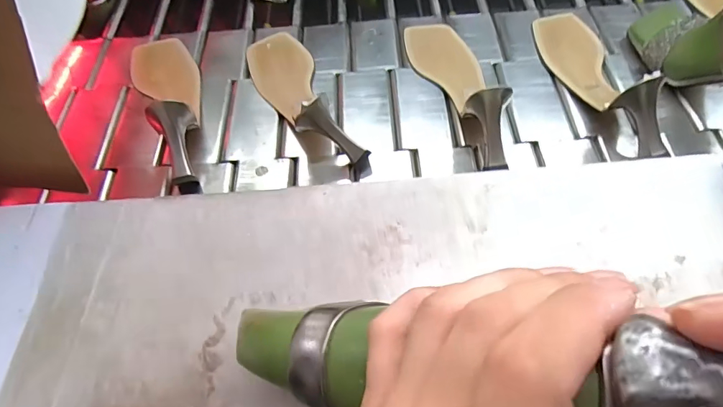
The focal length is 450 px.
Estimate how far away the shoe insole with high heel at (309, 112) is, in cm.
49.3
